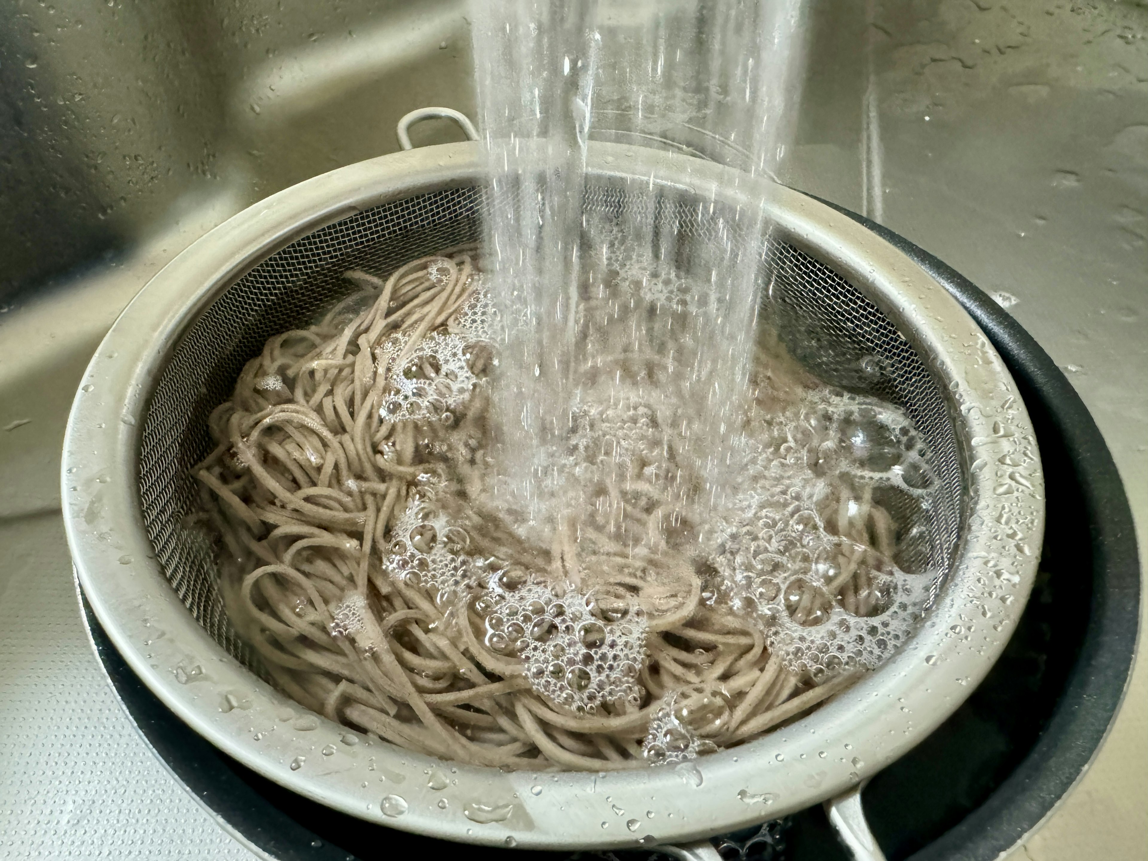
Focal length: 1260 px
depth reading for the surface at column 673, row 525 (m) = 0.34
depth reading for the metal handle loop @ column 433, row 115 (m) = 0.42
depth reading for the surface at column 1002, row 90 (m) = 0.51
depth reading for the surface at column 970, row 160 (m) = 0.49
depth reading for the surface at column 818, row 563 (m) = 0.33
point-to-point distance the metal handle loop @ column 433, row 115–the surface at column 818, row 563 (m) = 0.20
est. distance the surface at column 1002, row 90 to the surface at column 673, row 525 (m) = 0.27
